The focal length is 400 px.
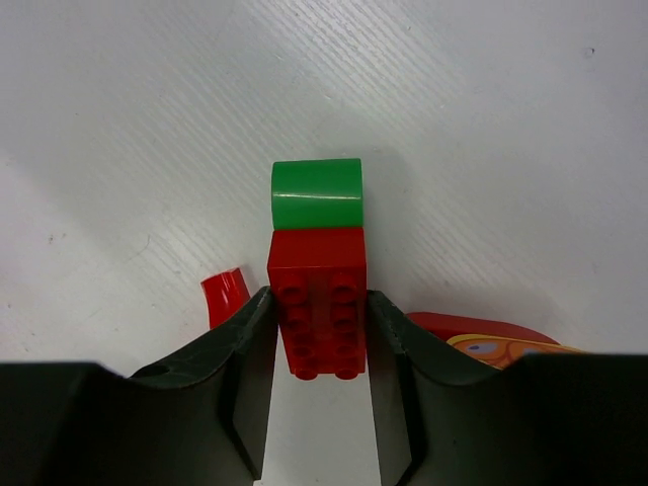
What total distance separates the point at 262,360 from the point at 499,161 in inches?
4.69

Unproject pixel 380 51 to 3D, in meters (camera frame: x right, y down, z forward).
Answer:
(0.024, -0.075, 0.157)

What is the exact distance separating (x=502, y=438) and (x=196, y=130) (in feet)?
0.536

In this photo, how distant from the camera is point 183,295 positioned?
184 mm

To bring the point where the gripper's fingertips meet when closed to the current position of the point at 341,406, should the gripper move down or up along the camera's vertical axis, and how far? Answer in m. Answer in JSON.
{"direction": "down", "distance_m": 0.056}

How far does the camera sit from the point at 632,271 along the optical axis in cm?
16.0

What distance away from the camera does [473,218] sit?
0.164 metres

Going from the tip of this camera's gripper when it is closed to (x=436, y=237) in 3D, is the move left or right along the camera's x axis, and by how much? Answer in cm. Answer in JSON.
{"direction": "right", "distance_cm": 4.8}

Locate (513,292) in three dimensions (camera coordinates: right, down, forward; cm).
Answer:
(8.1, 2.1, 16.7)

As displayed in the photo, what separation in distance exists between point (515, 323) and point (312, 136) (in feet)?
0.383

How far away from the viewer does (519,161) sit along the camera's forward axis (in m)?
0.158

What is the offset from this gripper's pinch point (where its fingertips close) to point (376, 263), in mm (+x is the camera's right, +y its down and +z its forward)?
(24, -11, 22)

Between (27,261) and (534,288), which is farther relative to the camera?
(27,261)

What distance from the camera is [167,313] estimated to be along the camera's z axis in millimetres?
187

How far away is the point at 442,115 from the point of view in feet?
0.520

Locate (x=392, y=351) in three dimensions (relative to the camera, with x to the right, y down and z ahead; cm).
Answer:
(1.5, 2.4, 8.6)

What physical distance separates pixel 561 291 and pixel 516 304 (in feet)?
0.061

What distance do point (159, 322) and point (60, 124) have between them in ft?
0.329

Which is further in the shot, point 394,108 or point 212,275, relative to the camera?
point 212,275

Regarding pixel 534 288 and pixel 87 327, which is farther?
pixel 87 327

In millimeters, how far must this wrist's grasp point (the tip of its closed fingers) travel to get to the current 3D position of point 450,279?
58

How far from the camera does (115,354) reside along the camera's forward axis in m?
0.193

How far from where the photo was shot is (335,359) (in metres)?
0.151

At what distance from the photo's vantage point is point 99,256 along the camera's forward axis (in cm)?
18.6

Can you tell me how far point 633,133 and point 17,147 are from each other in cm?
26.1
